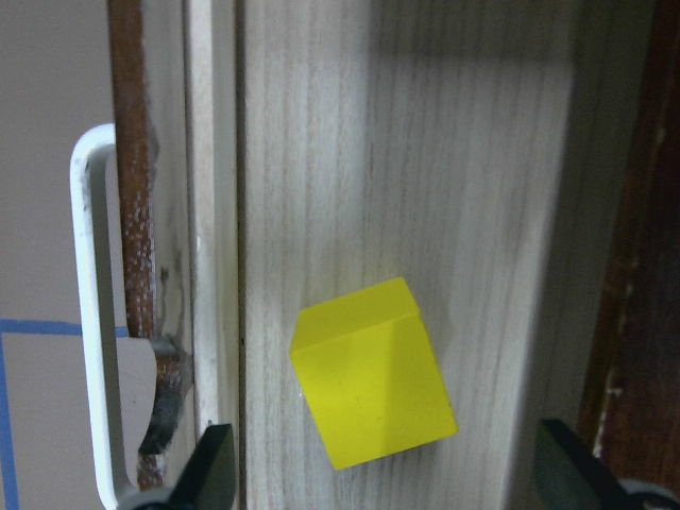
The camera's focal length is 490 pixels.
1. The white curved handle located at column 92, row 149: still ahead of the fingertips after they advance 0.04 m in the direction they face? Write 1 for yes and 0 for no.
0
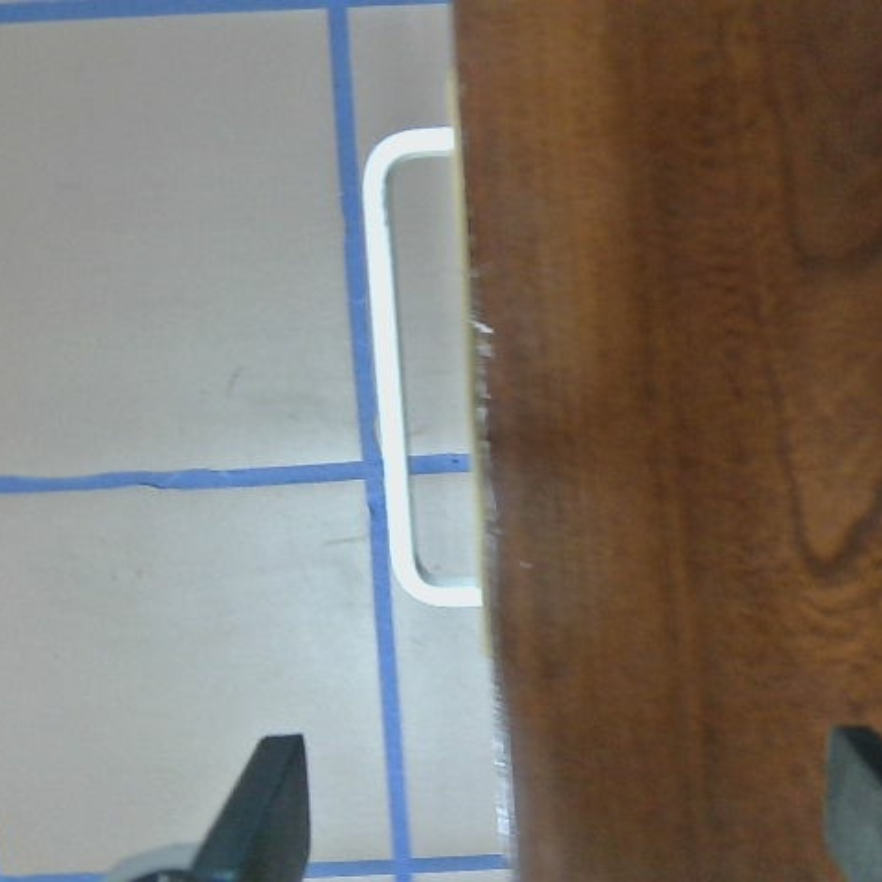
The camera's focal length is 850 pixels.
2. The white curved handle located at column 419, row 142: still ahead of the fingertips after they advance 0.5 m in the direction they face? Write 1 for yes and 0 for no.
0
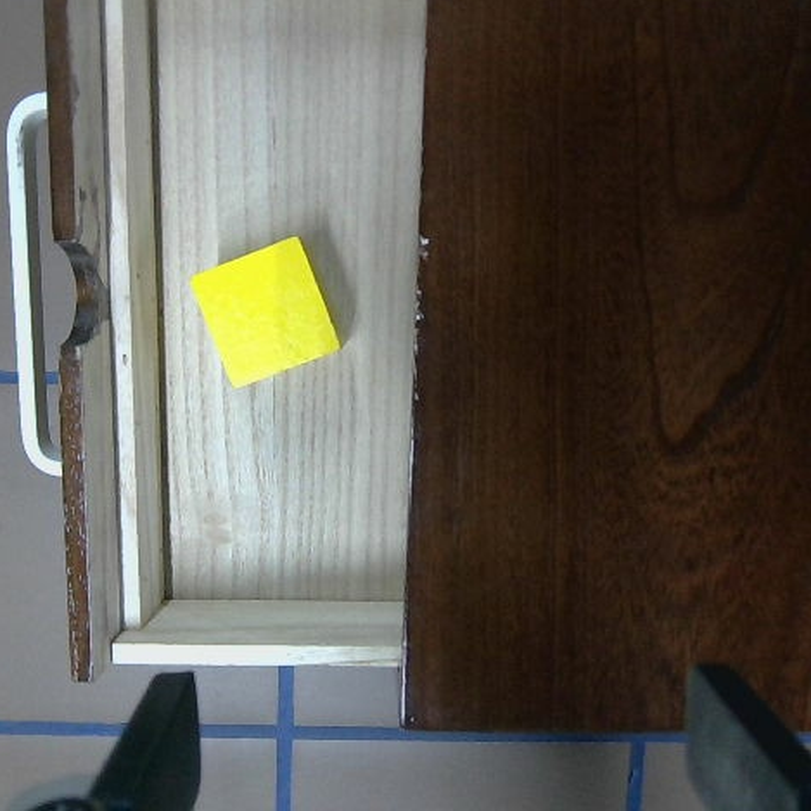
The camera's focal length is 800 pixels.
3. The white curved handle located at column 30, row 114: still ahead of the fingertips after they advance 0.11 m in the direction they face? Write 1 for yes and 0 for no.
1
